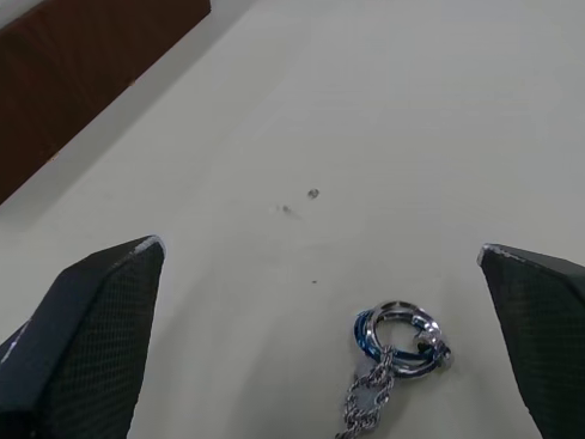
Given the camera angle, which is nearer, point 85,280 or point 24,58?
point 85,280

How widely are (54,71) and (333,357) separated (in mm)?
155

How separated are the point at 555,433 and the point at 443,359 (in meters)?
0.038

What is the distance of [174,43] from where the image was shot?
243 mm

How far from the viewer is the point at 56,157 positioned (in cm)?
19.3

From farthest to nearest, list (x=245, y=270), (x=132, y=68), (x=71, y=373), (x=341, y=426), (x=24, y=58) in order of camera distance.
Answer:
(x=132, y=68)
(x=24, y=58)
(x=245, y=270)
(x=341, y=426)
(x=71, y=373)

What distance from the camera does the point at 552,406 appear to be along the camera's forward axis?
0.077 metres

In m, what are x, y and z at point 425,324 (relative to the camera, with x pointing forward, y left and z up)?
(0.120, -0.034, -0.027)

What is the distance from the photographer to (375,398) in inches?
4.38

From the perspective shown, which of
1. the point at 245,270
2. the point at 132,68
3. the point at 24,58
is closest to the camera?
the point at 245,270

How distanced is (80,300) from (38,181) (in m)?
0.139

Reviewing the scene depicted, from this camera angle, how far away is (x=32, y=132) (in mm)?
182

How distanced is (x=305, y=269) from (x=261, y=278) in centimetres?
1.3

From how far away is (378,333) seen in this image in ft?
0.402

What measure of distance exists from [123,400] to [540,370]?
0.071 meters

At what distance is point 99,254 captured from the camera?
8.4 cm

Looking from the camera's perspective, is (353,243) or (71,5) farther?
(71,5)

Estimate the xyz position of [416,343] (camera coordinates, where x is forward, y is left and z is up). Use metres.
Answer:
(0.117, -0.031, -0.031)

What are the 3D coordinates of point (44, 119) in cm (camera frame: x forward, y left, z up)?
(18.5, 9.9, 4.0)

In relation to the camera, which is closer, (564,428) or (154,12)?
(564,428)

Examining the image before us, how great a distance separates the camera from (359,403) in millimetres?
111

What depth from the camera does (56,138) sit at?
0.630 feet

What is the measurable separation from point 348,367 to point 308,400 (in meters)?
0.013
